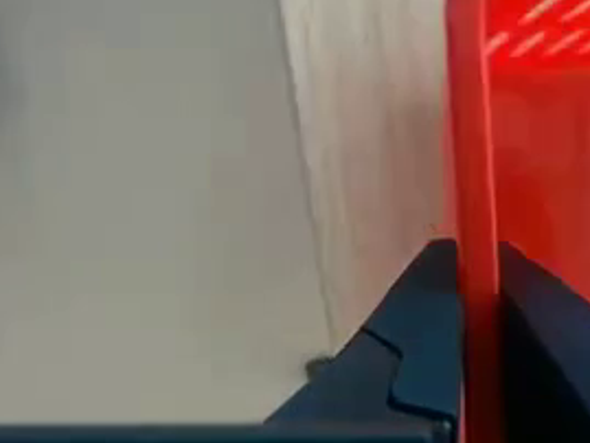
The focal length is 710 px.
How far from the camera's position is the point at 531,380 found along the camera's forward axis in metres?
0.075

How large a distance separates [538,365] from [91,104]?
0.777 ft

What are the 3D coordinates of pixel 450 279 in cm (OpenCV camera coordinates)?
(1.9, 0.7, 8.8)

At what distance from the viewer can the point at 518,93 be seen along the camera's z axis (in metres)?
0.150

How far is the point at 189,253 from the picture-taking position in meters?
0.286

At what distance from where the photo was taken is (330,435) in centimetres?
3.6

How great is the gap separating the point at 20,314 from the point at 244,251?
3.25 inches

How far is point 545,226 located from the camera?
0.502 ft

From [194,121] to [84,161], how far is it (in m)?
0.042

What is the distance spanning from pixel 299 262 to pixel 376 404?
0.228 meters

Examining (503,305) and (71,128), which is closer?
(503,305)

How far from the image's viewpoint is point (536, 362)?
7.3cm

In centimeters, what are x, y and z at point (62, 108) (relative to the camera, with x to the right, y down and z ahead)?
(-8.4, -4.2, 27.8)

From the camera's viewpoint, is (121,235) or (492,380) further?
(121,235)

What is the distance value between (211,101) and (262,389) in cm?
11.4

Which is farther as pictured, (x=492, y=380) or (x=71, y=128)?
(x=71, y=128)

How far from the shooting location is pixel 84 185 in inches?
11.06

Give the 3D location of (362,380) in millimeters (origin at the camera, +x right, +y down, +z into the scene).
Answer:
(6, 14, 65)

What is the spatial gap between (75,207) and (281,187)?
76 mm

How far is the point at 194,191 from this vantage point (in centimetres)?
28.4

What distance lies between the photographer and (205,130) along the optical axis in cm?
28.2
